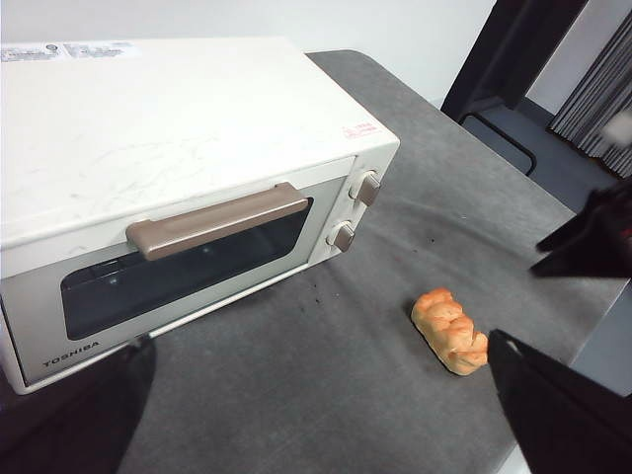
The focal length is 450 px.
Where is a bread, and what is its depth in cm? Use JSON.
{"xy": [451, 331], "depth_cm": 51.4}
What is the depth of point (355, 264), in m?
0.607
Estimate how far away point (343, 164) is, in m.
0.411
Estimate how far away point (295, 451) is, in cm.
41.4
